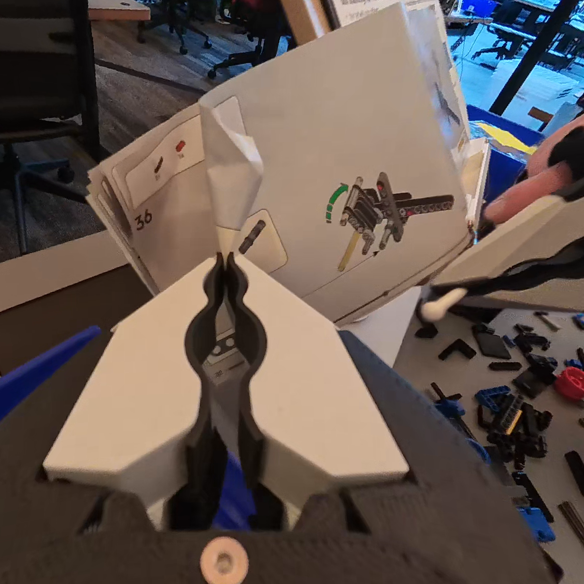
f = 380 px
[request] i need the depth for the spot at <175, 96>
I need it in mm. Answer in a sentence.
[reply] That's 2530 millimetres.
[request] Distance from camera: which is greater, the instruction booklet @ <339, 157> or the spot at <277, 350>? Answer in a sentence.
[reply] That would be the instruction booklet @ <339, 157>.
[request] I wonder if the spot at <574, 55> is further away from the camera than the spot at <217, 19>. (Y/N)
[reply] Y
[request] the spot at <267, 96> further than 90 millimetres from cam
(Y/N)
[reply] Y
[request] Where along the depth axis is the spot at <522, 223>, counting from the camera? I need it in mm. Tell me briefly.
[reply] Close to 203 millimetres.
